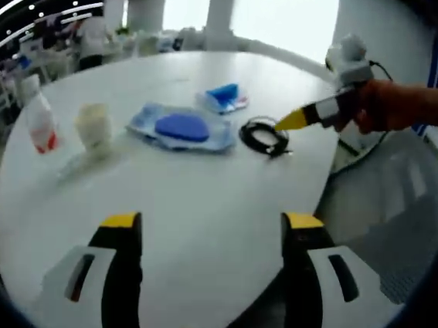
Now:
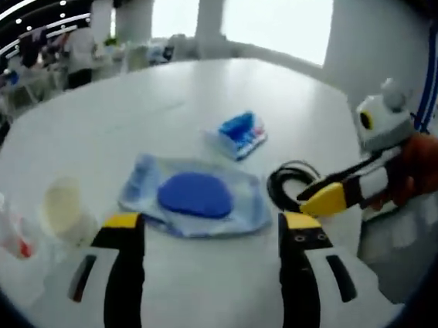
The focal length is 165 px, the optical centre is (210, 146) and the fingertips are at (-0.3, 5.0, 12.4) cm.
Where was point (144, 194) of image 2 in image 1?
[147, 124]
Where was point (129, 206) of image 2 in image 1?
[134, 128]
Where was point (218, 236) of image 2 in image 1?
[194, 149]
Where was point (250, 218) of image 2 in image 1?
[220, 143]
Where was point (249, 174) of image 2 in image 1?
[225, 120]
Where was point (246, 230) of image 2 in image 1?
[216, 149]
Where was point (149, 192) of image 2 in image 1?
[150, 124]
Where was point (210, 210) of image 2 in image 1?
[191, 135]
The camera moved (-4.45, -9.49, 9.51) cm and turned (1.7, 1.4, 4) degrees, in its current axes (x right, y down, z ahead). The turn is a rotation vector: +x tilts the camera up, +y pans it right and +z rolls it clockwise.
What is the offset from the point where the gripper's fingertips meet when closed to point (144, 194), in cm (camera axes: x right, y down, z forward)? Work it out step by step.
Match in image 1: (147, 124)
Lens distortion: too large to triangulate
Depth by eye ≈ 21.3 cm
Right of the camera ≈ -9.3 cm
Down from the camera ≈ 6.7 cm
Offset = (right, down, depth) - fingertips = (-9.3, 6.7, 21.3) - (-0.3, 5.0, 12.4) = (-9.0, 1.7, 8.9) cm
Is that point where the fingertips would close? no
